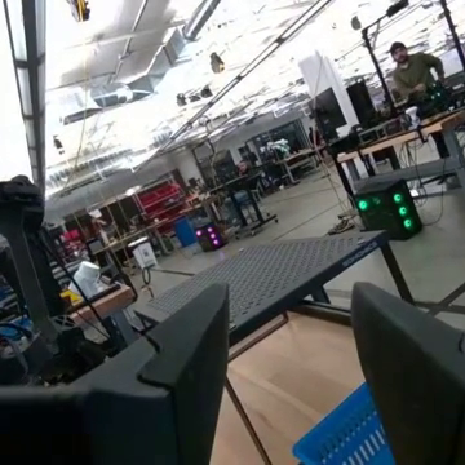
[request] Compared with the jaws, is the blue basket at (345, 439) on the left or the right?
[reply] right
[request] Determine the vertical component, in the gripper camera image, of the blue basket's offset from the gripper's pointing line.
[reply] 23 centimetres down
[request] From the tips of the fingers, how far forward along the approach axis is the blue basket?
[reply] 17 centimetres
